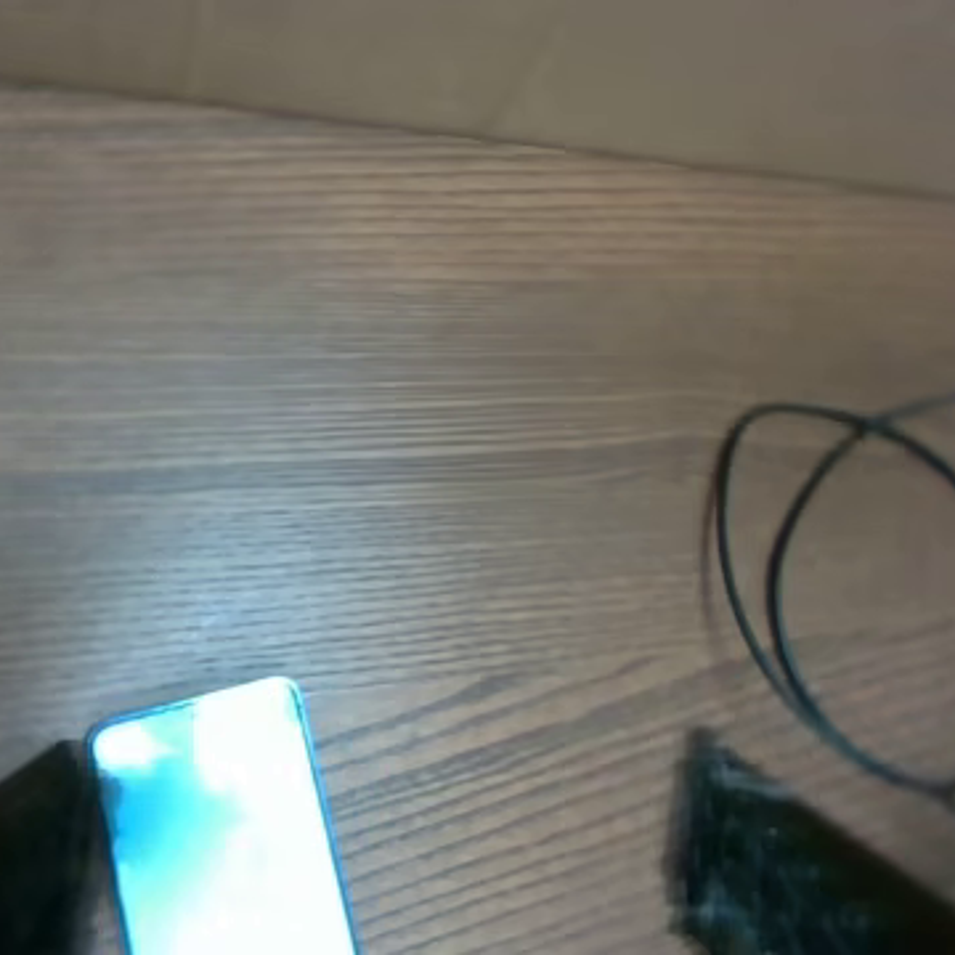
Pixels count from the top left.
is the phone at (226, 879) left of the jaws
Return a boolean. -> True
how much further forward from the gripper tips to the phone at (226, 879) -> 13.4 centimeters.
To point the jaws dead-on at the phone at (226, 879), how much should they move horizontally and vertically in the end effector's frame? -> Left by 5.8 centimeters / down by 18.1 centimeters.
